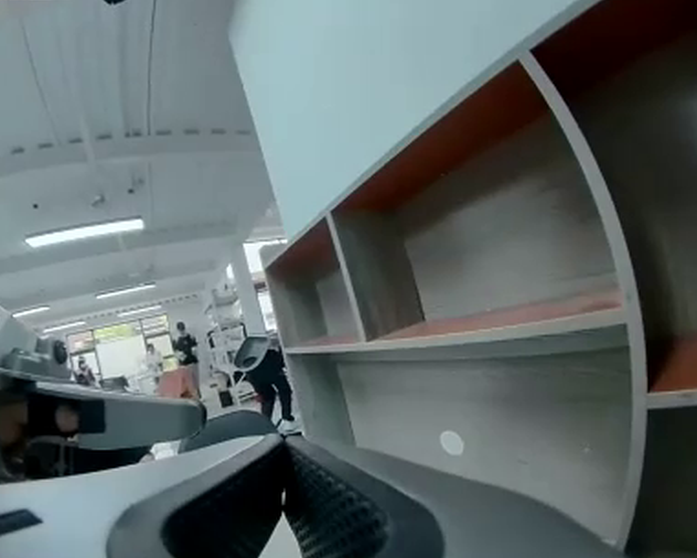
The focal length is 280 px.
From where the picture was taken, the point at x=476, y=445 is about 41.6 cm away.
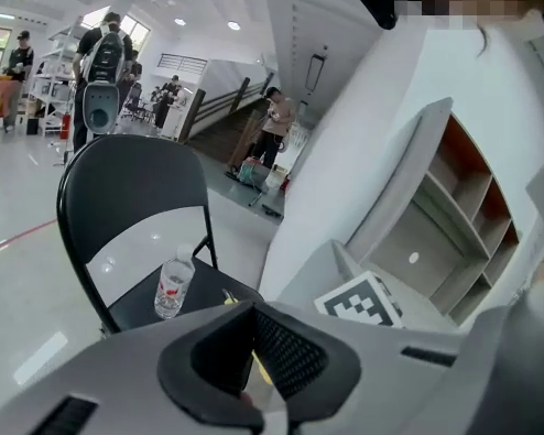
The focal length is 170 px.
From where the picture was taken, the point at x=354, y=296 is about 15.1 cm away.
